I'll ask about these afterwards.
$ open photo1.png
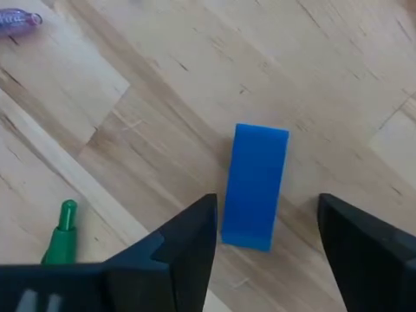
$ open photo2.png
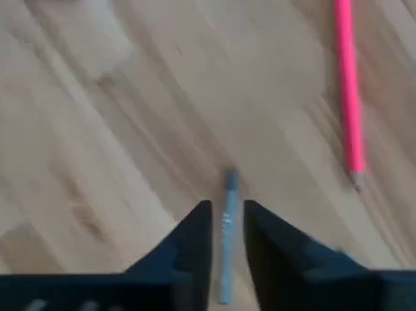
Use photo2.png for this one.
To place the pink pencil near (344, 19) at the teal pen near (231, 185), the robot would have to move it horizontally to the left in the image.
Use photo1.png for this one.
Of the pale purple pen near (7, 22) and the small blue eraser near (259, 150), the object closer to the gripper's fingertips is the small blue eraser.
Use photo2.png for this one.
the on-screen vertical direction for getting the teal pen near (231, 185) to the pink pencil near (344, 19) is up
